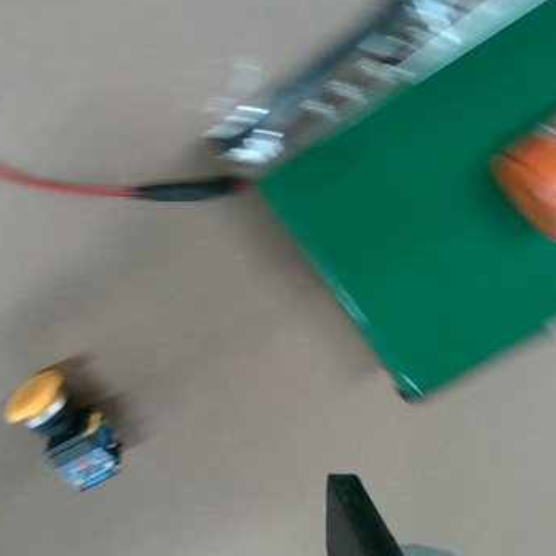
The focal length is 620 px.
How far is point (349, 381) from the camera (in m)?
0.402
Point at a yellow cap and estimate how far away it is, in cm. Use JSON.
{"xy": [42, 389], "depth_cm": 38.5}
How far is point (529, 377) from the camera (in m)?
0.398
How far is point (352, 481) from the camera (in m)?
0.144
